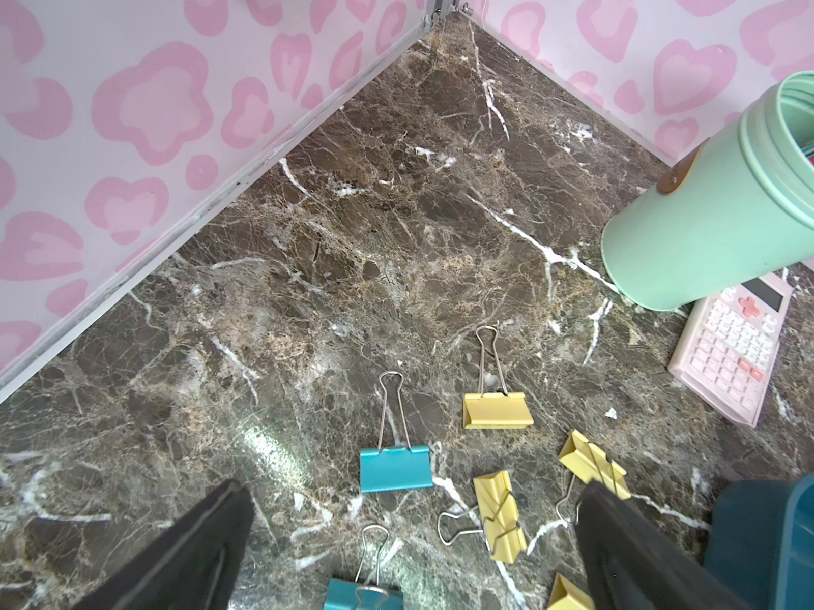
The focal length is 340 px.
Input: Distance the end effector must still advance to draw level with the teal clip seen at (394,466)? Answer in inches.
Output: Roughly 4.1 inches.
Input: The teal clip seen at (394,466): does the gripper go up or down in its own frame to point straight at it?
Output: In gripper coordinates, the vertical direction toward the teal clip seen at (394,466) is down.
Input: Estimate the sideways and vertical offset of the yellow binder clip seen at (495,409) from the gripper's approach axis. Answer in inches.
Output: To center the yellow binder clip seen at (495,409) on the tool axis, the gripper moves 2.6 inches to the right and 4.0 inches down.
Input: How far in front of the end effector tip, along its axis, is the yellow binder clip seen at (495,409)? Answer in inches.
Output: The yellow binder clip seen at (495,409) is 5.5 inches ahead.
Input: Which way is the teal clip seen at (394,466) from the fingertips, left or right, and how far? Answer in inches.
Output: Around 0.5 inches to the left.
